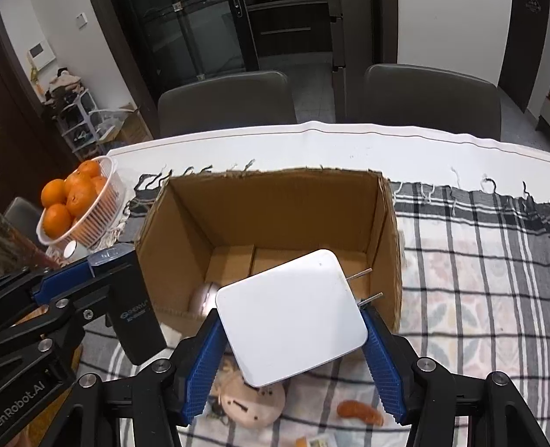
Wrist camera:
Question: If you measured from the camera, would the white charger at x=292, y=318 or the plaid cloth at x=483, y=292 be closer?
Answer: the white charger

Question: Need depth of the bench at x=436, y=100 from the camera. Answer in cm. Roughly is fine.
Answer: 50 centimeters

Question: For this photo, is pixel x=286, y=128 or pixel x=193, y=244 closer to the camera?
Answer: pixel x=193, y=244

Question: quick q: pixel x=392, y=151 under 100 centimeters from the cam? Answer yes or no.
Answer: yes

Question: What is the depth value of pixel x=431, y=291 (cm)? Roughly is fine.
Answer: 30 centimeters

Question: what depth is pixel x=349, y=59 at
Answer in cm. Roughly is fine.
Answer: 130 centimeters

